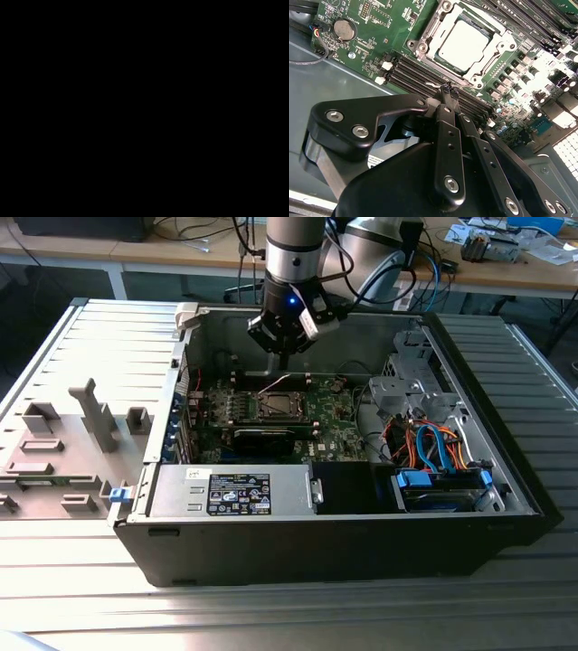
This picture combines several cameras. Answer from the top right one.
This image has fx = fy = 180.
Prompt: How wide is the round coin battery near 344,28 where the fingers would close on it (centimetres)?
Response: 2.3

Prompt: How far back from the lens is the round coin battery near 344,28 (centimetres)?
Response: 18.0

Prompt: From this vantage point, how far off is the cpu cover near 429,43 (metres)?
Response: 0.188

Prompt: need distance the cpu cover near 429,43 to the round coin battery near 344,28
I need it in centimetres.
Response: 8.8

